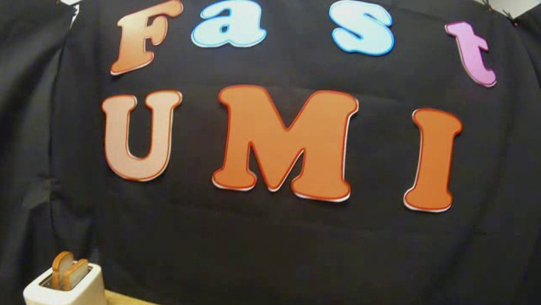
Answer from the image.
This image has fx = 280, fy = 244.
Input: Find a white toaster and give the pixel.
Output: (x=65, y=304)
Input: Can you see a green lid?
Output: no
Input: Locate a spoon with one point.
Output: I can't see the spoon here.
